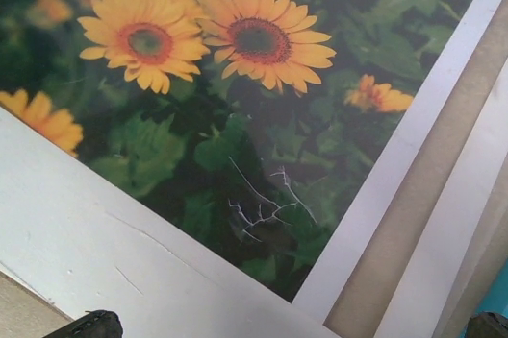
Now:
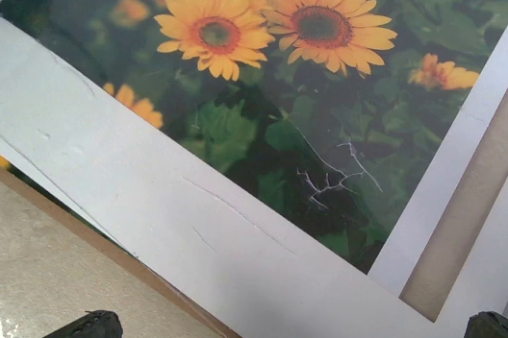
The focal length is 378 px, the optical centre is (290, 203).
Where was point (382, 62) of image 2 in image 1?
[319, 81]
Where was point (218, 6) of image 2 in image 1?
[150, 11]
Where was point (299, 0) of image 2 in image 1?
[238, 11]
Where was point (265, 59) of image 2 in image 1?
[198, 72]
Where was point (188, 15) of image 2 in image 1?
[116, 20]
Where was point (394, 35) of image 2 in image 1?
[333, 53]
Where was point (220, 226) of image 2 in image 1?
[142, 250]
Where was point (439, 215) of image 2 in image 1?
[367, 239]
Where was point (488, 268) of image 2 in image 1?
[412, 292]
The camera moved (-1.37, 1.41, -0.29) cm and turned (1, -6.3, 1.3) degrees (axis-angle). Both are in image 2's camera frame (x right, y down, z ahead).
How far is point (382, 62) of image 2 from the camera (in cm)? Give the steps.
Match in image 1: (319, 81)
Lens distortion: small
With the camera's turn undone = (319, 81) rotated by (-1, 6.3, -1.3) degrees = (358, 85)
Shift in x = 358 - 382 = -24 px
Pixels from centre = 358 - 290 = 68 px
Depth = (focal length * move right - pixels from centre * move ahead) / shift = (378 * (-1.37) - 68 * (-0.29)) / (-24) = (-517.86 - (-19.72)) / (-24) = -498.14 / (-24) = 20.8 cm
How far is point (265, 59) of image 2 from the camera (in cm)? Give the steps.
Match in image 1: (198, 72)
Lens distortion: small
With the camera's turn undone = (198, 72) rotated by (-1, 6.3, -1.3) degrees = (239, 84)
Shift in x = 239 - 265 = -26 px
Pixels from centre = 239 - 290 = -51 px
Depth = (focal length * move right - pixels from centre * move ahead) / shift = (378 * (-1.37) - (-51) * (-0.29)) / (-26) = (-517.86 - 14.79) / (-26) = -532.65 / (-26) = 20.5 cm
